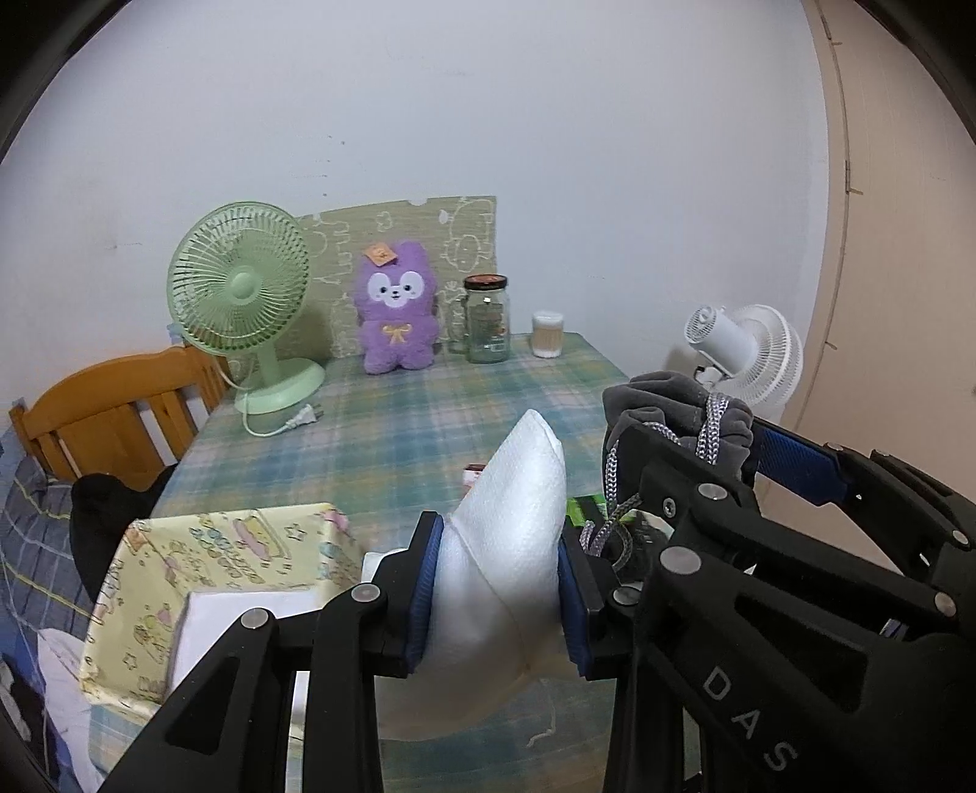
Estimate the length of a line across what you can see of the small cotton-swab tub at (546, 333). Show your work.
Physical size ≈ 8.3 cm
Edges: (547, 311), (547, 358)
Size in pixels = 358 - 311 = 47 px
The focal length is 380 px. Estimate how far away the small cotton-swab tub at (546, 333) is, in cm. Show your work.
Depth = focal length * physical size / size in pixels = 380 * 8.3 / 47 = 67.1 cm
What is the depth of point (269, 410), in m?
0.517
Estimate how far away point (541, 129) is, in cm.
52.3
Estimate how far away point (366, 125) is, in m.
0.456
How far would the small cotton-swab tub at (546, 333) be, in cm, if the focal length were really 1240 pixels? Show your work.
Depth = focal length * physical size / size in pixels = 1240 * 8.3 / 47 = 219.0 cm
